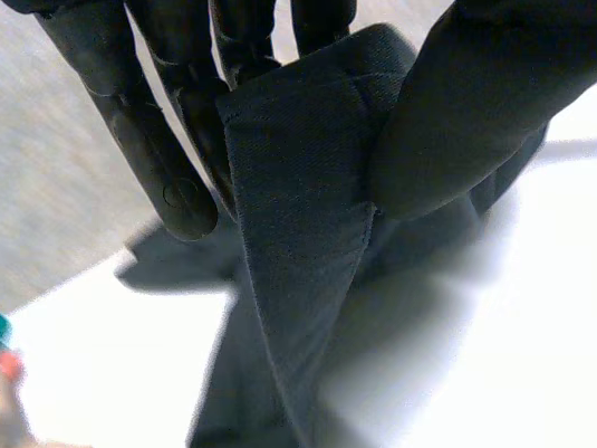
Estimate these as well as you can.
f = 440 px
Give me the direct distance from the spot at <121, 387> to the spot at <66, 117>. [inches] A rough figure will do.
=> About 17 inches
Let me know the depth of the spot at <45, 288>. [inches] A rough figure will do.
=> About 24 inches
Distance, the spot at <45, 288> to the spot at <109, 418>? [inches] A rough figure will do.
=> About 15 inches
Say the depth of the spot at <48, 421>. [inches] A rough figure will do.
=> About 13 inches
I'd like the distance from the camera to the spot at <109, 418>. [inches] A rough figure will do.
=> About 12 inches
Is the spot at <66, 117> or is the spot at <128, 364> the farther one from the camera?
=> The spot at <66, 117>
